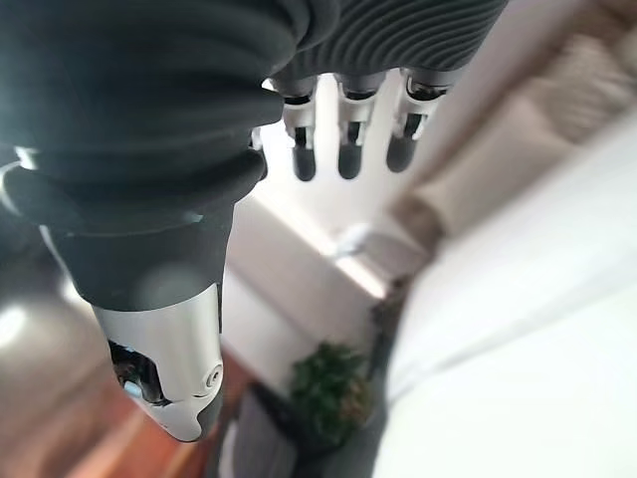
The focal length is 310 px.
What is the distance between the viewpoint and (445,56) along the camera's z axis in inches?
3.57

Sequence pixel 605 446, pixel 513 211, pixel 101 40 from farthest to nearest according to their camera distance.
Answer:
1. pixel 513 211
2. pixel 605 446
3. pixel 101 40

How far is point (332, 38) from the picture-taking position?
7.9 cm

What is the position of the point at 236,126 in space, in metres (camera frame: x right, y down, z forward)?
(-0.011, -0.021, 0.052)

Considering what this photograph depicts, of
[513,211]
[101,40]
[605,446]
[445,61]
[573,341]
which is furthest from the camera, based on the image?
[513,211]

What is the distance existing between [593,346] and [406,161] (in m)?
0.566

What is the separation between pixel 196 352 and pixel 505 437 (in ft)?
2.133

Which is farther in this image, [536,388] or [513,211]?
[513,211]

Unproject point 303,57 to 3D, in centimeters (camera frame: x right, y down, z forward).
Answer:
(0.0, -5.1, 8.2)

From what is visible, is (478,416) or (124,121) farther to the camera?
(478,416)

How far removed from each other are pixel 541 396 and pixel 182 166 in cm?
67.8

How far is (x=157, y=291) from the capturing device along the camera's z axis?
2.47 inches

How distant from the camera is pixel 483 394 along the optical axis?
24.91 inches

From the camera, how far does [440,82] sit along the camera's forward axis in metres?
0.112

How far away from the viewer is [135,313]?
64 millimetres

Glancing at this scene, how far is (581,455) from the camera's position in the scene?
0.414 meters

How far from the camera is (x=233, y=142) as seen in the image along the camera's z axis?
0.055 meters

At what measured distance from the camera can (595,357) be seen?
491mm

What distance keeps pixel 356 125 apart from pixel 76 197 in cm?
13.0

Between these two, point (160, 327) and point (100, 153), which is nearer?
point (100, 153)

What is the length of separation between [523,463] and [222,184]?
2.086ft

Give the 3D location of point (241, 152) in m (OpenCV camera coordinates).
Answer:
(-0.012, -0.019, 0.058)

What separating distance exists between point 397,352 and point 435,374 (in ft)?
0.887
